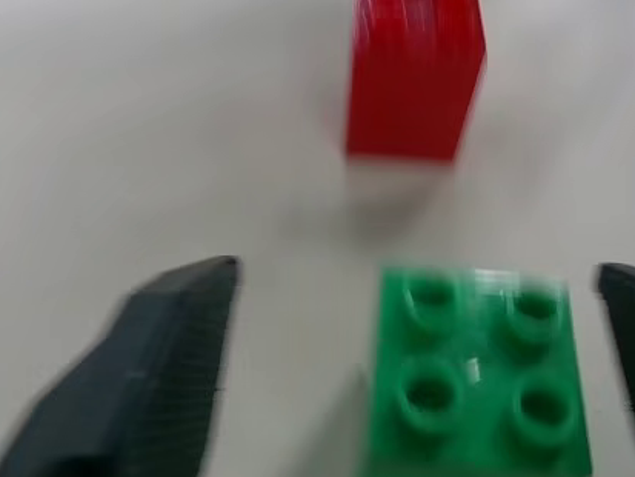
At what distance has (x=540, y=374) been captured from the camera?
9.0cm

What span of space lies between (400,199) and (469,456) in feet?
0.31

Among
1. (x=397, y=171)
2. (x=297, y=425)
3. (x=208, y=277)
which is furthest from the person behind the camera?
(x=397, y=171)

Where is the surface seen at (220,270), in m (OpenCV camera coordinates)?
(-0.015, 0.005, 0.098)

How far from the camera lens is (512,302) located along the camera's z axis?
9.7 centimetres

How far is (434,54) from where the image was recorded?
5.71 inches

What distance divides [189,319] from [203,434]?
0.02m

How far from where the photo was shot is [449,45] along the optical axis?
144mm

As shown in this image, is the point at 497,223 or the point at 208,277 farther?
the point at 497,223

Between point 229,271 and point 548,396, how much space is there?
54 mm

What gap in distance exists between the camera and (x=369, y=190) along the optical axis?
173 mm

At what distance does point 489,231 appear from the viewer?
161mm

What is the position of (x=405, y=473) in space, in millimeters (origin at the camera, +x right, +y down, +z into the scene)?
(14, 36, 92)

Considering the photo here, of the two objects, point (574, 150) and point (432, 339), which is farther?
point (574, 150)

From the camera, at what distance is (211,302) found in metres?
0.09

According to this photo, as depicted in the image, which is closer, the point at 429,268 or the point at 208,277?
the point at 208,277

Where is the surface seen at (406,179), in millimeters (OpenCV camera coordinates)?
(26, -17, 175)

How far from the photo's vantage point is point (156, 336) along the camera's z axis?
0.07 meters

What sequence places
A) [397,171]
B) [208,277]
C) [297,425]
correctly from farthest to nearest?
[397,171] > [297,425] > [208,277]

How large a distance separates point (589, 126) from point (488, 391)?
125mm

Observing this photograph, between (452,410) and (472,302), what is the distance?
0.82 inches

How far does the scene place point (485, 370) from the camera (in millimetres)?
95

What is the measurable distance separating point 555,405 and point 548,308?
0.02m
